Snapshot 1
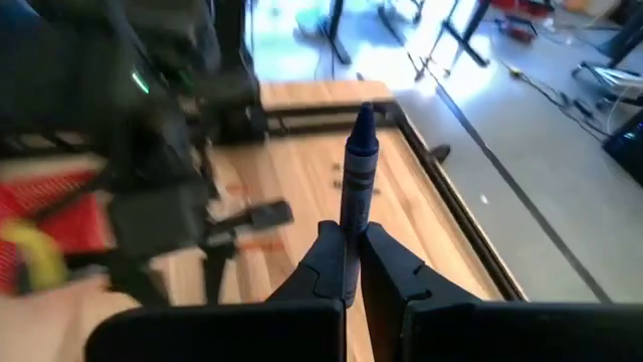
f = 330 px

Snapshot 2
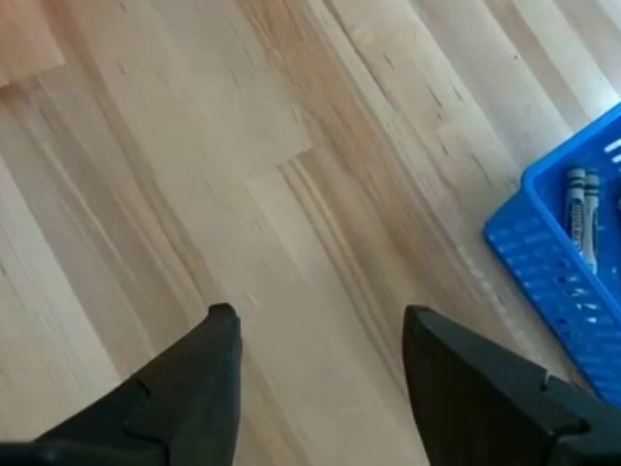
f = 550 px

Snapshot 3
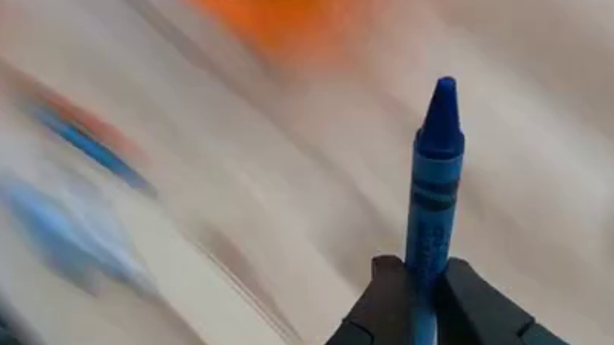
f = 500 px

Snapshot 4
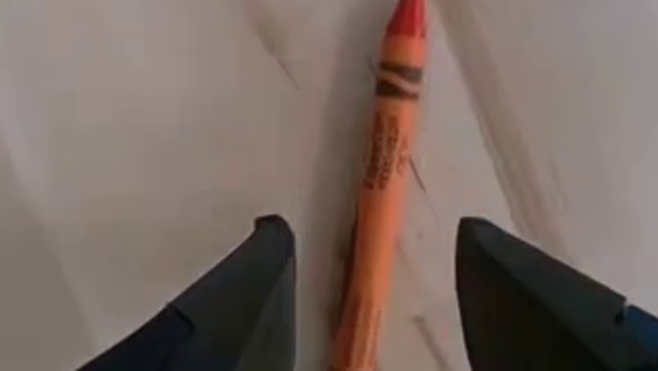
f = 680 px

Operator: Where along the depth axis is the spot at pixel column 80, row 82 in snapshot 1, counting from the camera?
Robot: 6.5 in
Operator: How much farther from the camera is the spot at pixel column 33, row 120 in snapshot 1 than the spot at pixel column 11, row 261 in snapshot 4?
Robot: 1.0 in
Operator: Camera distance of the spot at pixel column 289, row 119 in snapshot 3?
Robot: 11.7 in
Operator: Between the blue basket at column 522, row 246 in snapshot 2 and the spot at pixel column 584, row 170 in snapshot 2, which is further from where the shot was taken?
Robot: The spot at pixel column 584, row 170 in snapshot 2
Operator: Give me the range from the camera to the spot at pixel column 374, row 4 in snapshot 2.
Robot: 11.6 in
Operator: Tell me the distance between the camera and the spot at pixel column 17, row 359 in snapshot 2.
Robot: 8.1 in
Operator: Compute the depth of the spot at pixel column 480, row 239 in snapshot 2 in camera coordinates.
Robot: 10.9 in
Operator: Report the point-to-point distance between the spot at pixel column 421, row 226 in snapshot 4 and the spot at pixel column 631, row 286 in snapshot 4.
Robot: 1.8 in
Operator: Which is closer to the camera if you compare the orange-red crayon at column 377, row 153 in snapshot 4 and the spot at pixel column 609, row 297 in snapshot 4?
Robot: The spot at pixel column 609, row 297 in snapshot 4
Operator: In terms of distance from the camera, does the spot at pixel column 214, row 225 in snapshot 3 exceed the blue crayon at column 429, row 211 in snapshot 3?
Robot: Yes
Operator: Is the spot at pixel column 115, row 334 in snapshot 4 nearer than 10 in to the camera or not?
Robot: Yes
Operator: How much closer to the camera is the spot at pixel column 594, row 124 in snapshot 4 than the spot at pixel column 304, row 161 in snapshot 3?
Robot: 6.2 in
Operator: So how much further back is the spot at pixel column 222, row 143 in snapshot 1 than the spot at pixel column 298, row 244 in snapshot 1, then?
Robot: 3.7 in
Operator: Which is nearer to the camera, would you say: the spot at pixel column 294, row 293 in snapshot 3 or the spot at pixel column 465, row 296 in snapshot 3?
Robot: The spot at pixel column 465, row 296 in snapshot 3
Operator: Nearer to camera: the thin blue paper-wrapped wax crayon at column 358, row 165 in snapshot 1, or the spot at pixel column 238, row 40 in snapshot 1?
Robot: The thin blue paper-wrapped wax crayon at column 358, row 165 in snapshot 1
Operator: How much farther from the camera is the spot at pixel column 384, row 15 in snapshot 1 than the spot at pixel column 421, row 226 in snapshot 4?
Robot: 117.8 in
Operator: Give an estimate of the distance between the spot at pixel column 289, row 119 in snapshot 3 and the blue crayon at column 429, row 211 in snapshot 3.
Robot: 8.5 in
